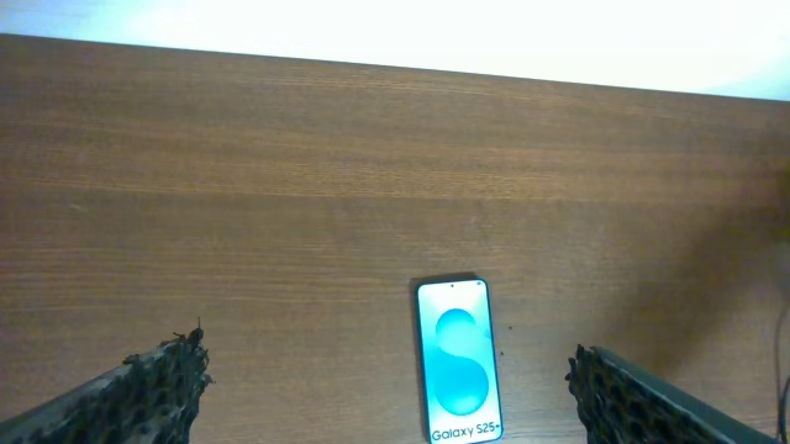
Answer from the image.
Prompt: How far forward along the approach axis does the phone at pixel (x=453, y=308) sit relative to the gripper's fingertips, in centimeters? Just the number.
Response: 25.3

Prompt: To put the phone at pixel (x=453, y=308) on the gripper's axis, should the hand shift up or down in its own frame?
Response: down

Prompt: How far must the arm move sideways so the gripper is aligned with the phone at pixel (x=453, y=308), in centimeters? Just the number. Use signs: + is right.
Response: 5.8

